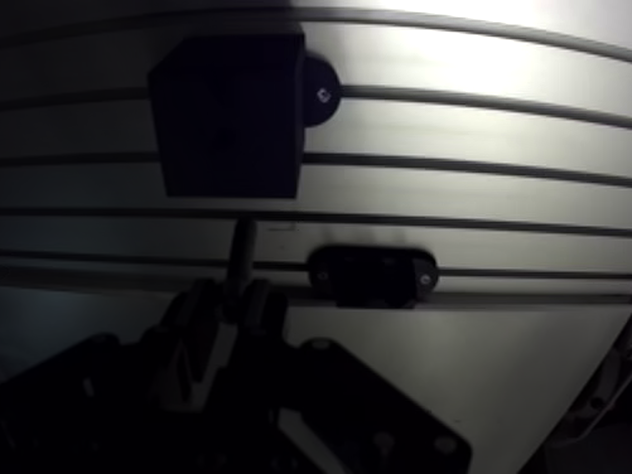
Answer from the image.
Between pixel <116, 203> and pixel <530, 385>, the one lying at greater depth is pixel <530, 385>.
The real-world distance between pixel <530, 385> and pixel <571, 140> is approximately 0.283 m.
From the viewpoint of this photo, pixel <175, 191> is 0.262 m away.
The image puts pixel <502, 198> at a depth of 0.338 m.
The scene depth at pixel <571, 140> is 0.303 m.
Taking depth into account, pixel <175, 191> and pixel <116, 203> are 0.121 m apart.
